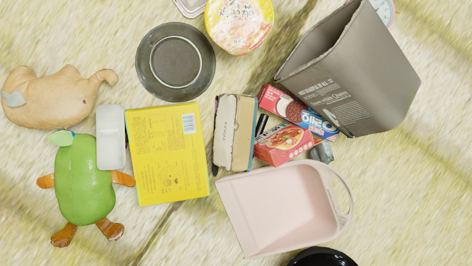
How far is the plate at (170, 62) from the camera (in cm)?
75.1
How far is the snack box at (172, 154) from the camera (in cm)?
74.5
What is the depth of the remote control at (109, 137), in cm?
68.9
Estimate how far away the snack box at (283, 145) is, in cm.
75.1
